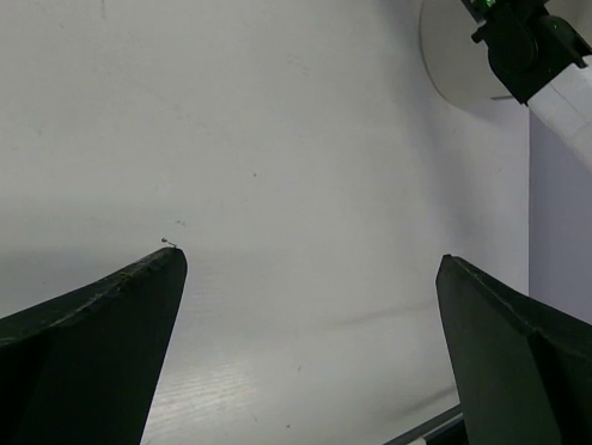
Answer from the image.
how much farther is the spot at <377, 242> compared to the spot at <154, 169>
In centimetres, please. 16.9 cm
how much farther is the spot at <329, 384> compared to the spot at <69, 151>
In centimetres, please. 16.0 cm
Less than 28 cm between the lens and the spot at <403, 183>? Nope
